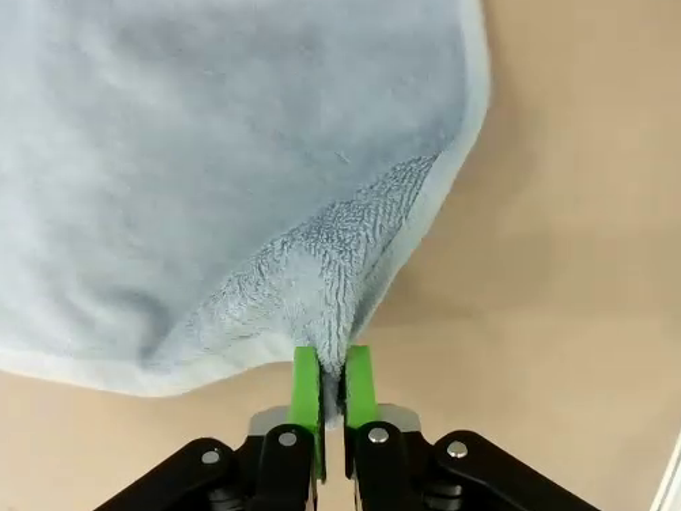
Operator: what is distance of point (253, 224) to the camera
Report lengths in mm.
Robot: 201 millimeters
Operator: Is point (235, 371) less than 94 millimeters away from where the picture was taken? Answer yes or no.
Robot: no
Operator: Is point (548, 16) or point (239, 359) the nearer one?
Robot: point (548, 16)
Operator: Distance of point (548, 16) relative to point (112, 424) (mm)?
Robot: 301 millimeters
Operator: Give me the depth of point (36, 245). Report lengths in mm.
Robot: 223 millimeters
